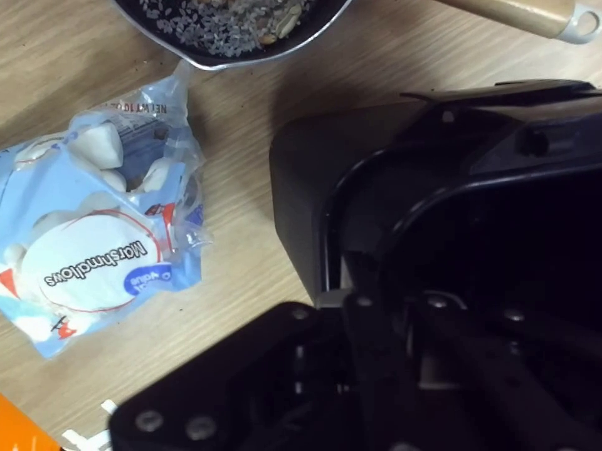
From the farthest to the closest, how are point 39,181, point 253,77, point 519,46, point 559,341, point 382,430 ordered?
1. point 519,46
2. point 253,77
3. point 39,181
4. point 559,341
5. point 382,430

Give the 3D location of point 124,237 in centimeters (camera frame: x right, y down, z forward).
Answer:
(-10.7, 0.7, 27.8)

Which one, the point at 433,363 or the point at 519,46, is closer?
the point at 433,363

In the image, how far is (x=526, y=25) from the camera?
31.4cm

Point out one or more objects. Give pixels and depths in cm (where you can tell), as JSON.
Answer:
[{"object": "outer bin", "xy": [304, 188]}, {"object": "marshmallow bag", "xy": [94, 251], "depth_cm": 28.2}]

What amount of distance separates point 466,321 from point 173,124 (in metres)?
0.226

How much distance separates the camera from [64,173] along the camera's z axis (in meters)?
0.270

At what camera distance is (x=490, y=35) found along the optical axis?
1.190 ft

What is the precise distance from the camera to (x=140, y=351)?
400 millimetres

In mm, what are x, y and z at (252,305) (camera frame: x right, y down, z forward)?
(-43, 71, 406)

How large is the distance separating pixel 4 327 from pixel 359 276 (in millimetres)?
345

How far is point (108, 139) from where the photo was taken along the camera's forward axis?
0.308 m

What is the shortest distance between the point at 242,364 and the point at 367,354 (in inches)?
1.05

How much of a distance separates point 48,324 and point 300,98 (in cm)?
24.3

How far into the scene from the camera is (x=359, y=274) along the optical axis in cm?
15.0

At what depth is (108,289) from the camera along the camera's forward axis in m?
0.295

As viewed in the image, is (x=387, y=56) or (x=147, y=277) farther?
(x=387, y=56)

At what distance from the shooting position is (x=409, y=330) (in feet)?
0.431
